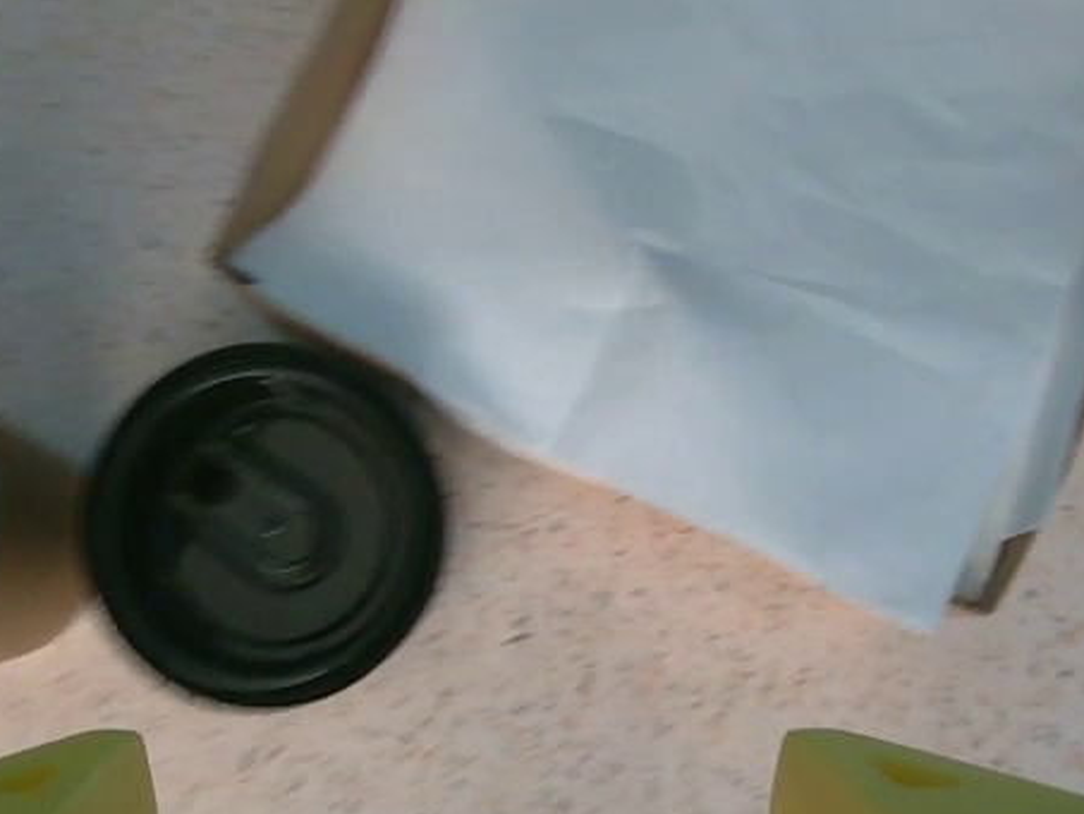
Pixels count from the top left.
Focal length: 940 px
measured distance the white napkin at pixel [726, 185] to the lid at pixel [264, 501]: 14.9cm
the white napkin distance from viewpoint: 25.1cm
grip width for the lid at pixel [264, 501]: 8.7cm
